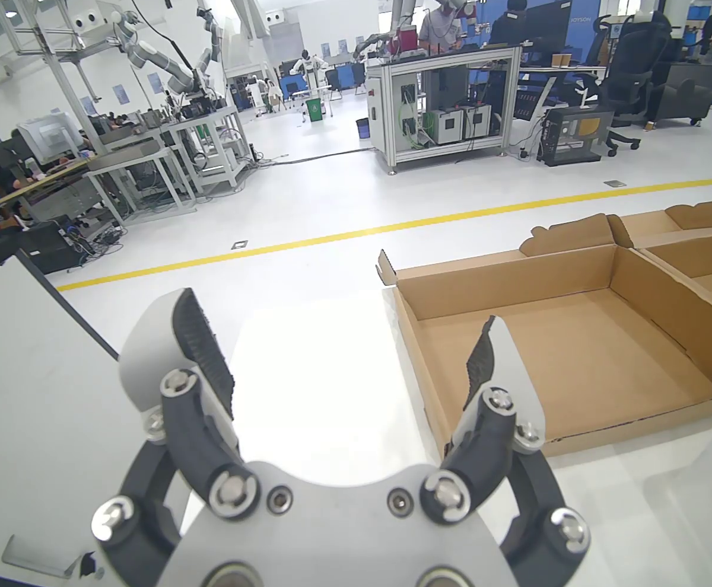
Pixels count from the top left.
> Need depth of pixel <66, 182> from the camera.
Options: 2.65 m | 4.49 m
2.65 m
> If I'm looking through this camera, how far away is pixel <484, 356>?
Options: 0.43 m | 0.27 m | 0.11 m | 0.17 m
0.11 m
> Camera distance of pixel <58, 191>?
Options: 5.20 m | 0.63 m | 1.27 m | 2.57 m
2.57 m
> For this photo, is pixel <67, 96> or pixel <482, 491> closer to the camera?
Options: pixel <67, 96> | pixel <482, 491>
pixel <482, 491>
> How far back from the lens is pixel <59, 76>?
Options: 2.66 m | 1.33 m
2.66 m
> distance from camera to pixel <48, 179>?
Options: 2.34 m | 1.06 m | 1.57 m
2.34 m
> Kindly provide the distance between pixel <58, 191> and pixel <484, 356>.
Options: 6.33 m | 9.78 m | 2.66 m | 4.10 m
4.10 m
